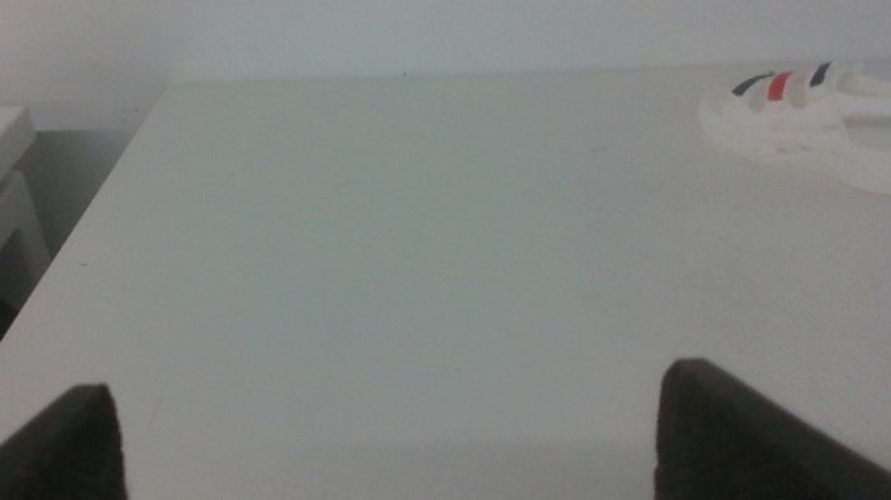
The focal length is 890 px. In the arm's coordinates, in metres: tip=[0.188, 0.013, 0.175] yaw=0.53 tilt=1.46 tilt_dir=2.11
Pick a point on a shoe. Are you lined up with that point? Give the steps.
Shoe: pixel (824, 126)
Spot straight below the gripper: below the picture
Error right in the picture ≈ 0.229 m
Error up in the picture ≈ 0.338 m
Picture right, in the arm's axes = (cos(yaw), sin(yaw)) = (cos(0.53), sin(0.53)) = (0.863, 0.506)
Picture up, in the arm's axes = (-sin(yaw), cos(yaw)) = (-0.506, 0.863)
Move = error right × picture right + error up × picture up = 0.229 × (0.863, 0.506) + 0.338 × (-0.506, 0.863) = (0.027, 0.408) m
Goal = tip + move = (0.188, 0.013) + (0.027, 0.408) = (0.215, 0.421) m
Distance to move = √(0.027² + 0.408²) = 0.409 m
Lined up (within 0.02 m)? 0.409 ≥ 0.02, so no
